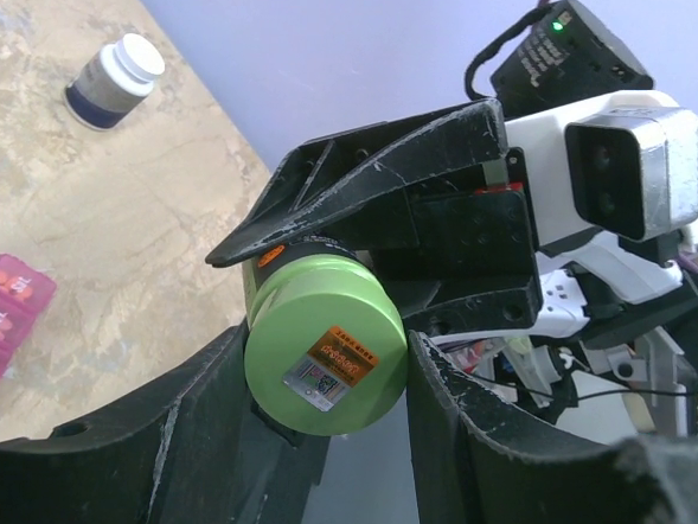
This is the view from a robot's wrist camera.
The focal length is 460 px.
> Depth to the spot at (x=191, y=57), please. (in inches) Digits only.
25.9
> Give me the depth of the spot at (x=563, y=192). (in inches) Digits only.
7.6
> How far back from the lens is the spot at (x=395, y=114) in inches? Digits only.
25.8
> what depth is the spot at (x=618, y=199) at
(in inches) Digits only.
6.5
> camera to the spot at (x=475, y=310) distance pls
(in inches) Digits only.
8.0
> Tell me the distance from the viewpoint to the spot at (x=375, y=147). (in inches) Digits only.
8.1
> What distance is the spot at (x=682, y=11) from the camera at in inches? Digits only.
20.9
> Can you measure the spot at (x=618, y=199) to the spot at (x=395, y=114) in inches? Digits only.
20.7
